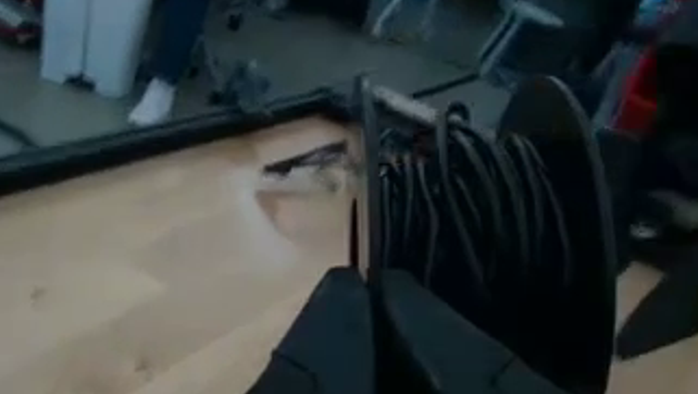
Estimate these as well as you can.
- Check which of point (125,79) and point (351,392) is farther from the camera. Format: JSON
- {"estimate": "point (125,79)"}
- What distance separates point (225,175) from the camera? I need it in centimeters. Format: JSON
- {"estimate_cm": 53}
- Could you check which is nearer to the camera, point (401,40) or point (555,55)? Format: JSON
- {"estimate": "point (555,55)"}
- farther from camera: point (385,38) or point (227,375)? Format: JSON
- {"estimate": "point (385,38)"}
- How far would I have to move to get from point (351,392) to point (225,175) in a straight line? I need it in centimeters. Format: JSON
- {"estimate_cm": 47}
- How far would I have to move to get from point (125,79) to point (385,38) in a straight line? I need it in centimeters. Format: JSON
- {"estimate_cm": 219}
